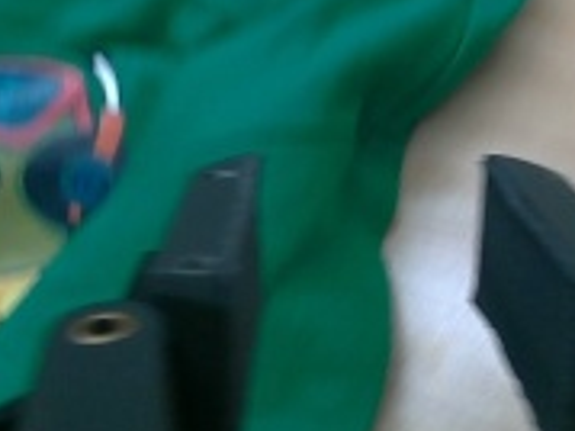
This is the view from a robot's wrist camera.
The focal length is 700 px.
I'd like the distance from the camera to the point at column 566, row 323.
Approximately 7.3 centimetres.
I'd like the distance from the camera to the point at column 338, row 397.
Approximately 15.9 centimetres.
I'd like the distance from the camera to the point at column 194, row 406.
Approximately 7.8 centimetres.
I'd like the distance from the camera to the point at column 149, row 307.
Approximately 7.4 centimetres.
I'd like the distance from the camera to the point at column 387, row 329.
Approximately 16.3 centimetres.
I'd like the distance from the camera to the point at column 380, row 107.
Approximately 18.5 centimetres.
